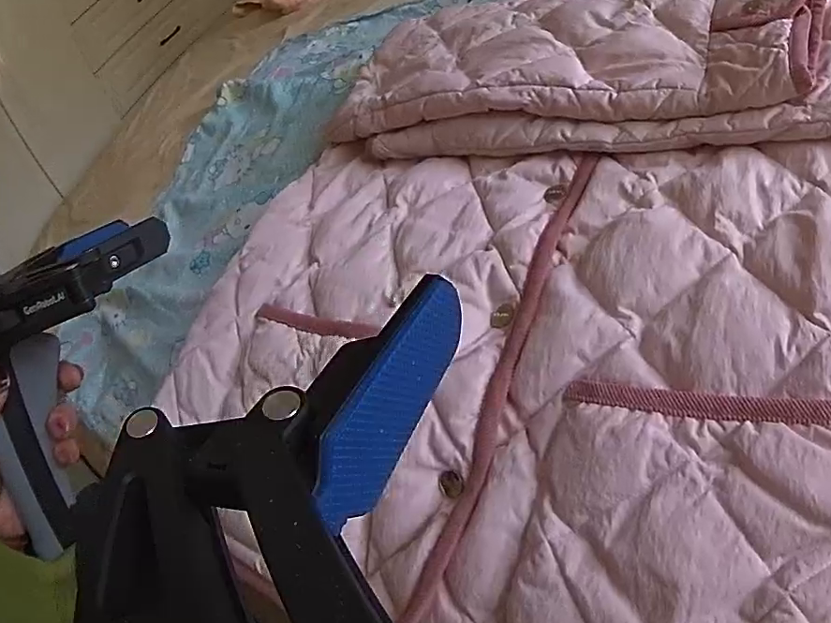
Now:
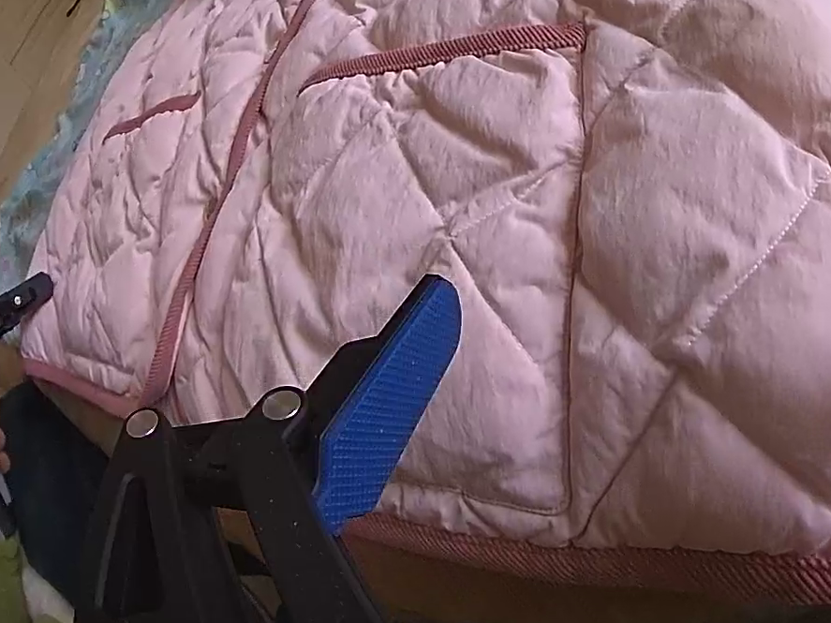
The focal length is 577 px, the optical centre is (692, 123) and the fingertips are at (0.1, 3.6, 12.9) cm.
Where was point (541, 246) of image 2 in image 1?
out of view
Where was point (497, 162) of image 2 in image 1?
[821, 532]
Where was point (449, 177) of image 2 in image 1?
[778, 540]
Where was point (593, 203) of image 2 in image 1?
out of view
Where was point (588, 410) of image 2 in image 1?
out of view
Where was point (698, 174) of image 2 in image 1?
out of view
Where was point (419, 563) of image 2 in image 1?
out of view
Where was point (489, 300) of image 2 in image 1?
out of view
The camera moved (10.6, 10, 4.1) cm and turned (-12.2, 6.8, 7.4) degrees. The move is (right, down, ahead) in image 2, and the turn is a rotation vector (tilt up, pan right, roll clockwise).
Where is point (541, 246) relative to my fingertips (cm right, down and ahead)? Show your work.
Same point in image 1: out of view, so can't triangulate
Estimated depth ≈ 15.6 cm
Right of the camera ≈ -4.2 cm
Down from the camera ≈ 3.5 cm
From the fingertips = (right, down, depth) − fingertips = (-4.2, 3.5, 15.6) − (0.1, 3.6, 12.9) = (-4.3, -0.1, 2.7) cm
Would the fingertips close on that exact spot? no
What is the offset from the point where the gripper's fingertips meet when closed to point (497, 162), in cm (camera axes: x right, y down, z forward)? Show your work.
Same point in image 1: (821, 532)
Lens distortion: too large to triangulate
Estimated depth ≈ 17.4 cm
Right of the camera ≈ -6.2 cm
Down from the camera ≈ 1.2 cm
From the fingertips = (right, down, depth) − fingertips = (-6.2, 1.2, 17.4) − (0.1, 3.6, 12.9) = (-6.3, -2.4, 4.5) cm
Would the fingertips close on that exact spot? no
